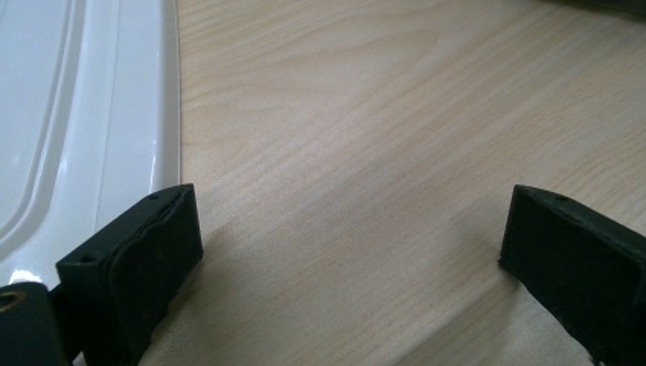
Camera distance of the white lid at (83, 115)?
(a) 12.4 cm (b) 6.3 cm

a

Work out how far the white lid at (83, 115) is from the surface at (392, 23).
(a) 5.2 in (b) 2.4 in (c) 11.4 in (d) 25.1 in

a

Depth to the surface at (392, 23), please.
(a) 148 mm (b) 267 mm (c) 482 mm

a

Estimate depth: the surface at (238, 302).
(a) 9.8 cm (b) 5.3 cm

a

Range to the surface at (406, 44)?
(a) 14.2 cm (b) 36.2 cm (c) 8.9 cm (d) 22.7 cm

a

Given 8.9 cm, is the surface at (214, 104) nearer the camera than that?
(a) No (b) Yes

a

